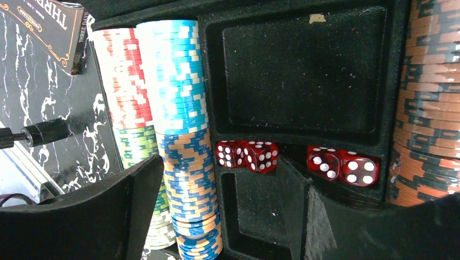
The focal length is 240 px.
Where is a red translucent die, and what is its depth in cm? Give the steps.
Location: (229, 148)
Edge pixels: (216, 153), (243, 154)
Size in pixels = √((243 - 216)² + (154 - 153)²) = 27 px
Actual size ≈ 1.9 cm
Depth = focal length × actual size / size in pixels = 240 × 1.9 / 27 = 16.9 cm
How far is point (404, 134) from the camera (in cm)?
9.8
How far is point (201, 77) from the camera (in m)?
0.15
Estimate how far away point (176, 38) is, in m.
0.13
